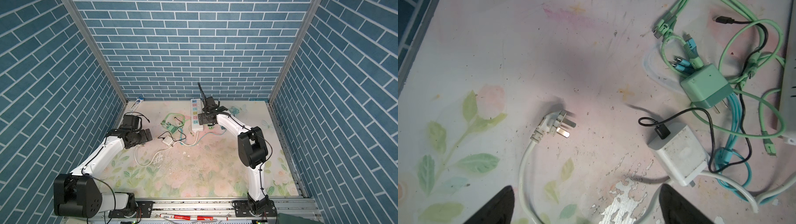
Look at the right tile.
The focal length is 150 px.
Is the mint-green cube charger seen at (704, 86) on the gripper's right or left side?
right
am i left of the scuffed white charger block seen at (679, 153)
yes
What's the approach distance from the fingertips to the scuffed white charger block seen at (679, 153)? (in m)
approx. 0.083 meters
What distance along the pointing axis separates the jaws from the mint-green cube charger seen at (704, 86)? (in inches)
approx. 5.0 inches
